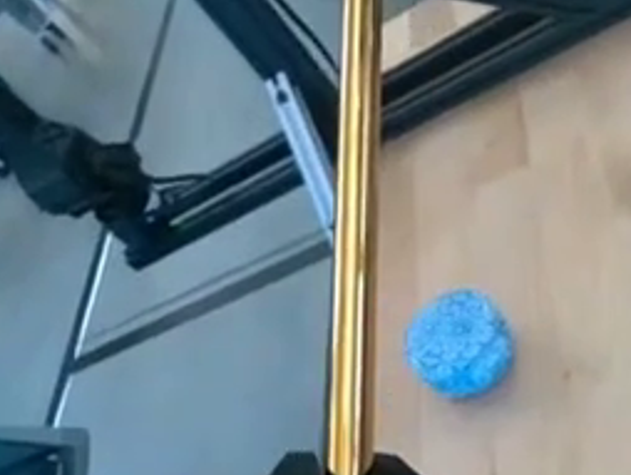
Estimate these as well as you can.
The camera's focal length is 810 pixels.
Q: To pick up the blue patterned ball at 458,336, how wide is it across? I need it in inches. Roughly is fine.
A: 2 in
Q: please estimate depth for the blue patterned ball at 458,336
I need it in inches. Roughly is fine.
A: 19 in
